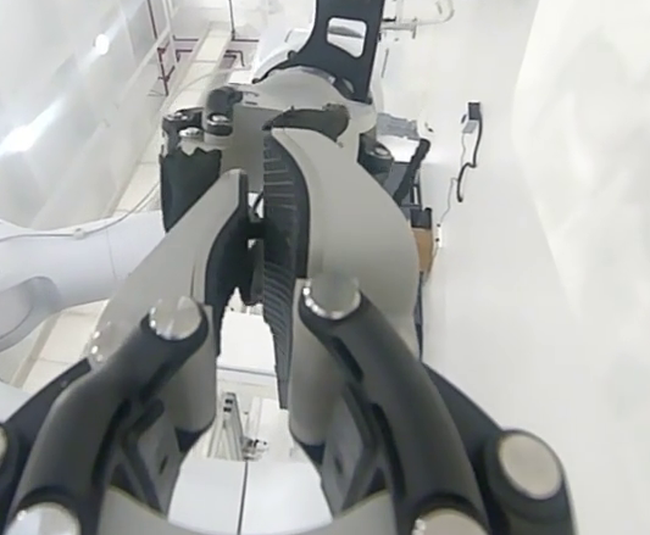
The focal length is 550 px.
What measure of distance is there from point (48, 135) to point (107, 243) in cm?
524.5

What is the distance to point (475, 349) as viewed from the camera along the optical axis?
358.4cm

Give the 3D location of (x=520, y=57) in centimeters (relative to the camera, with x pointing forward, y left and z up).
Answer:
(275.9, -98.0, 108.9)

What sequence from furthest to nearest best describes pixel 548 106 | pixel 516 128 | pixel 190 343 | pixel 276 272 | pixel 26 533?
pixel 516 128 > pixel 548 106 > pixel 276 272 > pixel 190 343 > pixel 26 533

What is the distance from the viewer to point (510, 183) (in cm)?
288.7

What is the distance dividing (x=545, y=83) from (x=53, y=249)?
50.7 centimetres

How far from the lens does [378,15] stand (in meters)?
0.238

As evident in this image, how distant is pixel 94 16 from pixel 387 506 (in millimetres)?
6366

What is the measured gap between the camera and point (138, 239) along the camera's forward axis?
57.4 centimetres

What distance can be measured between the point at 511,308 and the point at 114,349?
116.17 inches

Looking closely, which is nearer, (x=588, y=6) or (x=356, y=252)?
(x=356, y=252)

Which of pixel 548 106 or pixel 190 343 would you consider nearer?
pixel 190 343

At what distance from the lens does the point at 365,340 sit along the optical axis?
0.276 feet

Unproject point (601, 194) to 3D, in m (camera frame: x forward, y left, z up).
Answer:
(0.373, -0.175, 0.052)

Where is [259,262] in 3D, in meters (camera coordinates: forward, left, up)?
(0.123, 0.015, 0.002)

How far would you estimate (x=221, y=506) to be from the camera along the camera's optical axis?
0.414m

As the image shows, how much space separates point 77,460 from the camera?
0.220ft

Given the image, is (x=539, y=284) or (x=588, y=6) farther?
(x=539, y=284)

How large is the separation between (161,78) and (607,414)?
281.87 inches

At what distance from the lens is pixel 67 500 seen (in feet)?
0.209

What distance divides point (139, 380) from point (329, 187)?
0.051 metres

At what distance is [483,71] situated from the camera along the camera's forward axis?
338.9 centimetres

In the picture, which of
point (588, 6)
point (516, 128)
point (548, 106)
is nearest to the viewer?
point (588, 6)
